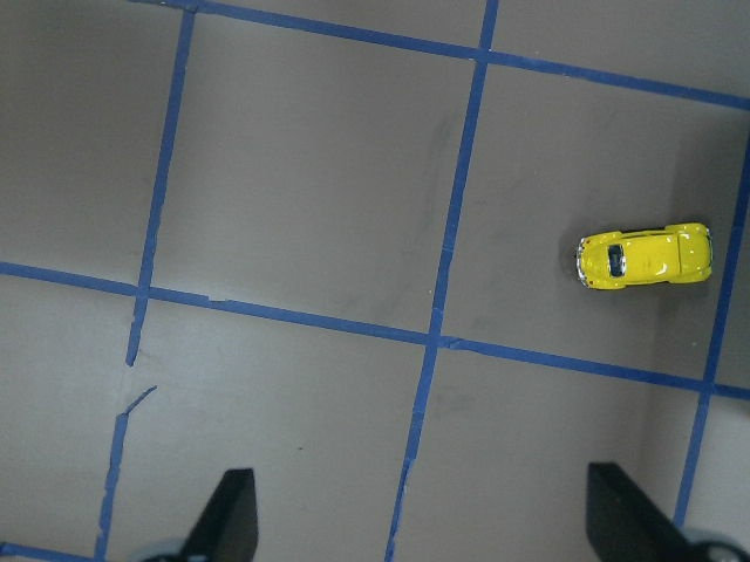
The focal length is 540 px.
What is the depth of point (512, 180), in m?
0.454
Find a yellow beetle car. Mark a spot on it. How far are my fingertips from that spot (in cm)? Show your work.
Where the fingertips would meet: pixel (418, 480), depth ≈ 16.0 cm
Yellow beetle car: pixel (673, 254), depth ≈ 42.4 cm
Ahead = object depth - fingertip depth = 42.4 - 16.0 = 26.4 cm
Right of the fingertips ≈ 21.7 cm
Down from the fingertips ≈ -7.8 cm
Total distance = sqrt(ahead^2 + right^2 + down^2) = sqrt(26.4^2 + 21.7^2 + (-7.8)^2) = 35.1 cm
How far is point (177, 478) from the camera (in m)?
0.463
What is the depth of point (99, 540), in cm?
46.6
